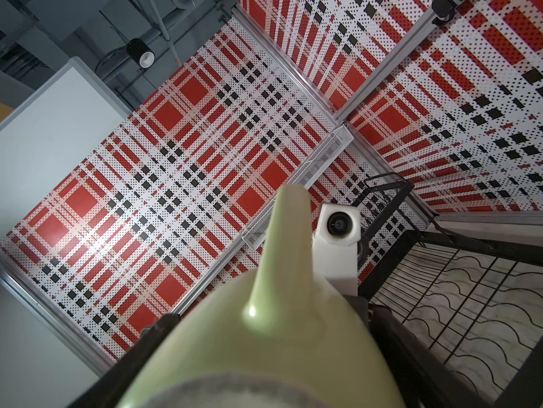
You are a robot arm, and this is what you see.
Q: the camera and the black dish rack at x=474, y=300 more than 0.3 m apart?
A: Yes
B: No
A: A: Yes
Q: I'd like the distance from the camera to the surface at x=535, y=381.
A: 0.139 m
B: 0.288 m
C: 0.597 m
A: B: 0.288 m
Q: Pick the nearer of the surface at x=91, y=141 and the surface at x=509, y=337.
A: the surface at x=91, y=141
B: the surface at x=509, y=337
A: B: the surface at x=509, y=337
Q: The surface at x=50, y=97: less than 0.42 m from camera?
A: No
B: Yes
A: A: No
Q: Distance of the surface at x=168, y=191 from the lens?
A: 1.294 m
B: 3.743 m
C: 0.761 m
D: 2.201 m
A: C: 0.761 m
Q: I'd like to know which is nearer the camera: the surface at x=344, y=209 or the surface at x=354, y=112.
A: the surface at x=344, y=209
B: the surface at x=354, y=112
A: A: the surface at x=344, y=209
